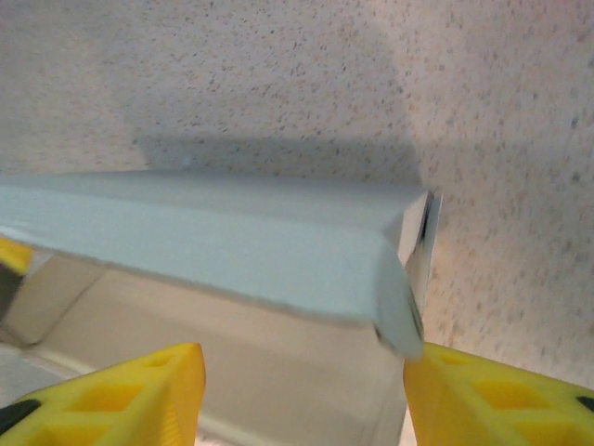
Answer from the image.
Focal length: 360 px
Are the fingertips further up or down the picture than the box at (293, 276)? Down
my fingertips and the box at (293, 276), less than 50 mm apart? Yes
